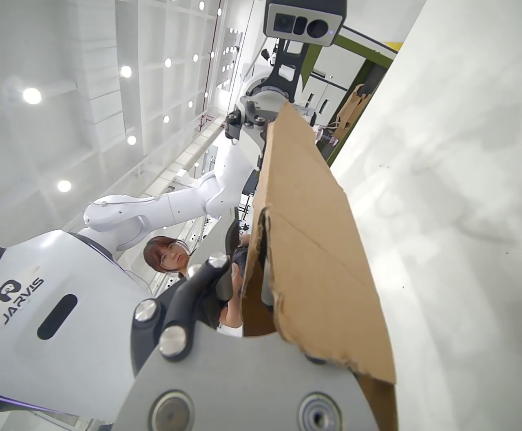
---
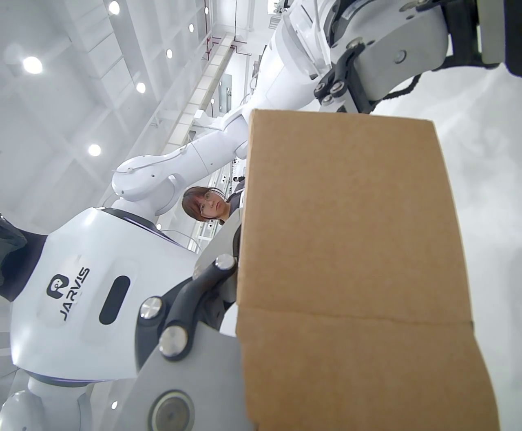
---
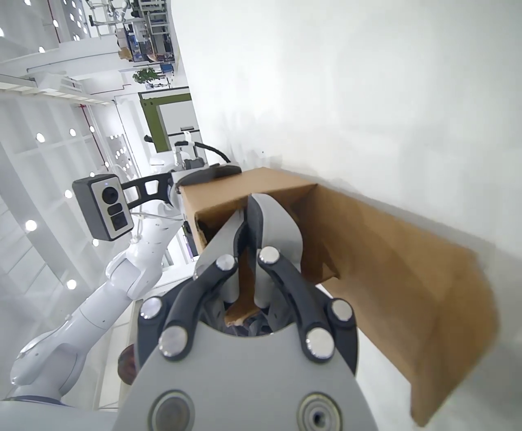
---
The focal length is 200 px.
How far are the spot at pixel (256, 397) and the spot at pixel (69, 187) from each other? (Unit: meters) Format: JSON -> {"value_m": 6.67}
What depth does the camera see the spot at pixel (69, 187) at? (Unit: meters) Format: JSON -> {"value_m": 4.72}
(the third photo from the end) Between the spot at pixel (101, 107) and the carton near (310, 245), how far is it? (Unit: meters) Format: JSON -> {"value_m": 5.50}
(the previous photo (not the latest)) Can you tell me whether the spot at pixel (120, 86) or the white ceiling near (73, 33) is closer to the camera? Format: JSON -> {"value": "white ceiling near (73, 33)"}
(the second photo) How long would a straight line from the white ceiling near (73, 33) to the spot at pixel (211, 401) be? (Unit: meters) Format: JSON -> {"value_m": 5.40}
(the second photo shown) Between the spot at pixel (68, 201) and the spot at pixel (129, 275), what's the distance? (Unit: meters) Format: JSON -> {"value_m": 4.75}
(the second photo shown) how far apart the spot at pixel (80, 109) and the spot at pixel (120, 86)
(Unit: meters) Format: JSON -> {"value_m": 0.98}
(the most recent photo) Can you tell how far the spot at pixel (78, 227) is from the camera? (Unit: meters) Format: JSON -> {"value_m": 4.68}
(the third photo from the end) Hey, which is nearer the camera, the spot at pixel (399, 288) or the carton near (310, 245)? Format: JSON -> {"value": "carton near (310, 245)"}
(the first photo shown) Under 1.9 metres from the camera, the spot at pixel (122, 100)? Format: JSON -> {"value": false}
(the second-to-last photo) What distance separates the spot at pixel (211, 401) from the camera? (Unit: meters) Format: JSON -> {"value_m": 0.04}
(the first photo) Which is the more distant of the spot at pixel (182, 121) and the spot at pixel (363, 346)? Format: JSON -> {"value": "spot at pixel (182, 121)"}
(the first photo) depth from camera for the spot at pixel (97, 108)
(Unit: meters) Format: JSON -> {"value_m": 3.90}
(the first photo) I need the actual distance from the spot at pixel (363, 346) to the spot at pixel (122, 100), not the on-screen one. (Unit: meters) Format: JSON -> {"value_m": 5.90}
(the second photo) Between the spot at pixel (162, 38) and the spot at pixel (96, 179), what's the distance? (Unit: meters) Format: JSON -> {"value_m": 3.67}
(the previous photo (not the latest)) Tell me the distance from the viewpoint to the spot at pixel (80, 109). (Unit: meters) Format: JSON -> {"value_m": 3.60}
